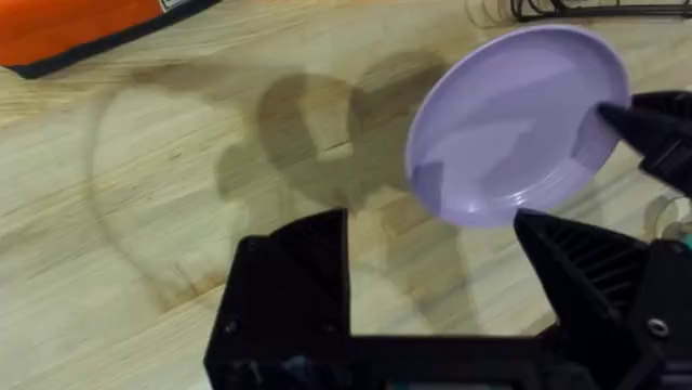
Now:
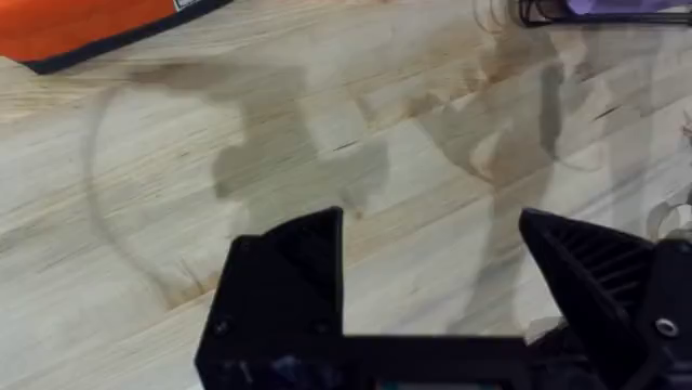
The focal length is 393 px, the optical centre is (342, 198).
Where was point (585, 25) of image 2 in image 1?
[579, 19]
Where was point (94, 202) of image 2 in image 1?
[85, 206]
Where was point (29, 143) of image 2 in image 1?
[18, 148]
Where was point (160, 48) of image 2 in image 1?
[149, 50]
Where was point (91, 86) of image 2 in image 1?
[79, 89]
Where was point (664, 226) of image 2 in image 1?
[662, 220]
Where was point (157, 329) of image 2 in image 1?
[152, 332]
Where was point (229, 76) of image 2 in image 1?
[219, 77]
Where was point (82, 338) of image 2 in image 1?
[77, 342]
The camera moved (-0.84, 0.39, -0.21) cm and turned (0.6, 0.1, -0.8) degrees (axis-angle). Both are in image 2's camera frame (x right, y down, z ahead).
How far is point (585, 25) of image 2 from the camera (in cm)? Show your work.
In image 1: (579, 19)
Lens distortion: small
With the camera's turn undone = (579, 19) rotated by (-0.6, -0.1, 0.8) degrees = (579, 27)
Parallax in x = 579 - 585 = -6 px, too small to triangulate
Depth by eye ≈ 55.0 cm
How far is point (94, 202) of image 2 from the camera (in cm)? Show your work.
In image 1: (85, 206)
Lens distortion: small
With the camera's turn undone = (85, 206) rotated by (-0.6, -0.1, 0.8) degrees = (84, 207)
Parallax in x = 84 - 94 = -10 px
Pixels from centre = 84 - 342 = -258 px
Depth = (focal length × move right - pixels from centre × move ahead) / parallax = (393 × (-0.84) - (-258) × (-0.21)) / (-10) = (-330.12 - 54.18) / (-10) = -384.3 / (-10) = 38.4 cm
